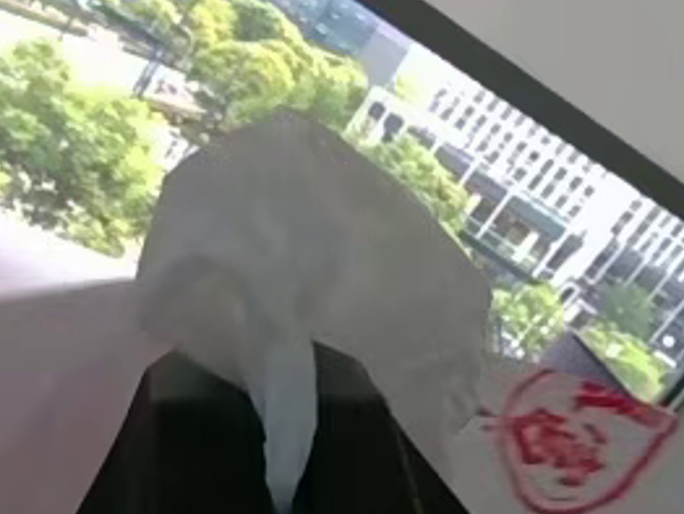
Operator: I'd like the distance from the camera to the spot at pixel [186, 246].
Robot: roughly 0.093m
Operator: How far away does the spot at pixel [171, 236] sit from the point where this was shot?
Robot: roughly 0.096m
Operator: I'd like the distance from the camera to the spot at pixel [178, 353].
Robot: roughly 0.088m
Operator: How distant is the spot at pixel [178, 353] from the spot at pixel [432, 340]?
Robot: roughly 0.035m
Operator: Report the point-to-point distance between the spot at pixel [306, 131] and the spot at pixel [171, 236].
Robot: roughly 0.019m
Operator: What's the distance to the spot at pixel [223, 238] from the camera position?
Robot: roughly 0.093m
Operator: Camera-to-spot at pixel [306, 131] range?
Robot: roughly 0.106m
